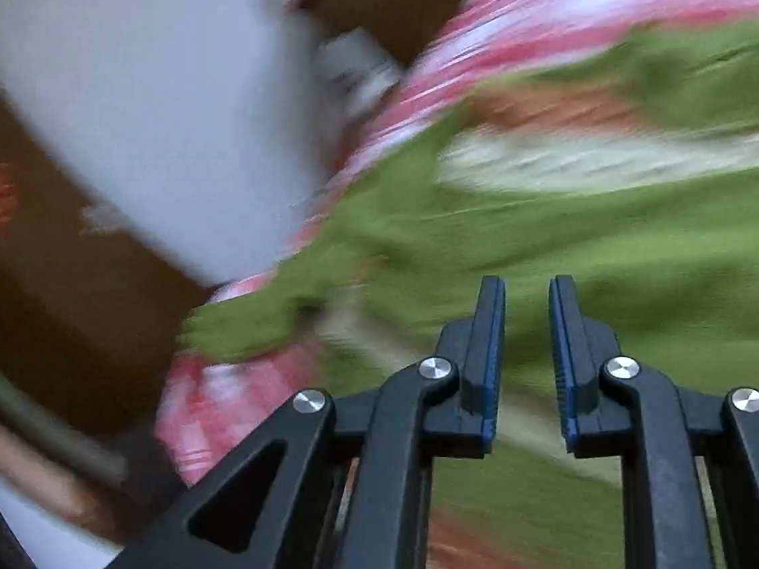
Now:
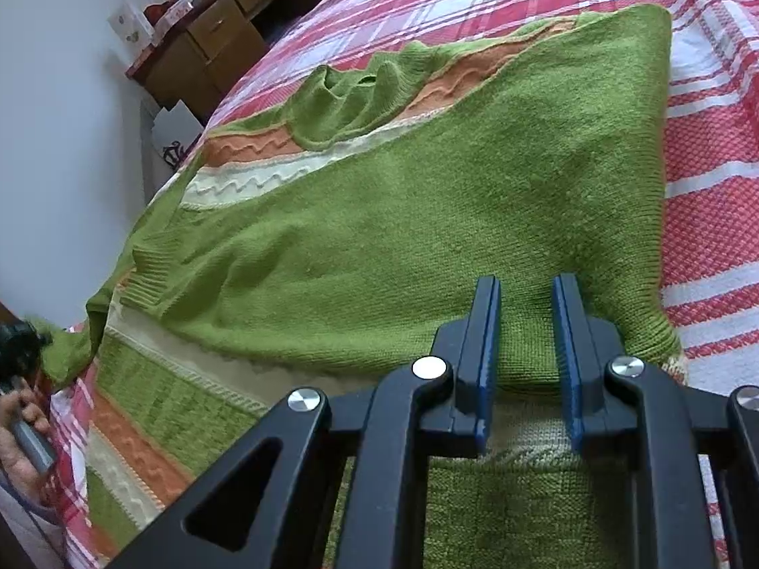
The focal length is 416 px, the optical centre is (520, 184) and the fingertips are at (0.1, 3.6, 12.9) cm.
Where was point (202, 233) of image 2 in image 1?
[511, 231]
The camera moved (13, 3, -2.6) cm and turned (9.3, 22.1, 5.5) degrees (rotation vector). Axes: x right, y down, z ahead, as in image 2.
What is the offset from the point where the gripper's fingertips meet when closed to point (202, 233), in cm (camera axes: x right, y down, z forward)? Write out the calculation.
Same point in image 1: (511, 231)
Lens distortion: too large to triangulate
Depth: about 21.2 cm
Right of the camera: about -21.0 cm
Down from the camera: about 3.2 cm
From the fingertips = (right, down, depth) - fingertips = (-21.0, 3.2, 21.2) - (0.1, 3.6, 12.9) = (-21.1, -0.4, 8.3) cm
Would the fingertips close on that exact spot? no
